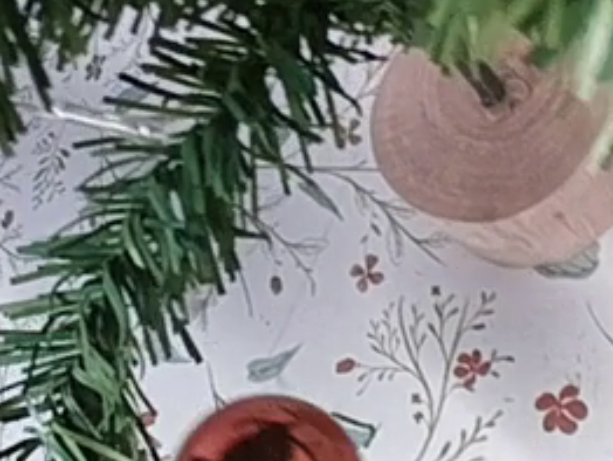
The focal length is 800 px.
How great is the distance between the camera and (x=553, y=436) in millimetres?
244

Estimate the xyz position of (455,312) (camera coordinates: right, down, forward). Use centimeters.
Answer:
(5.2, 2.9, 27.8)

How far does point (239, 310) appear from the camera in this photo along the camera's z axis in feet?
1.09

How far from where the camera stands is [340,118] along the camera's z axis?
0.34 meters

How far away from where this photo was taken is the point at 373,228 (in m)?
0.31

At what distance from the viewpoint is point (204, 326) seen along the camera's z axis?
1.114ft

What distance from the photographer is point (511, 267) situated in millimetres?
272

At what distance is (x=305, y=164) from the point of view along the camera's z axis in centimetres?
33.9

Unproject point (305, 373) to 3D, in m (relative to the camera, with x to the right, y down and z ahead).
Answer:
(0.000, 0.055, 0.304)

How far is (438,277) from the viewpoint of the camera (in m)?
0.29

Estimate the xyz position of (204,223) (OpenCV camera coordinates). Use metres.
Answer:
(-0.019, -0.001, 0.152)

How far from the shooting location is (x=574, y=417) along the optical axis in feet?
0.80
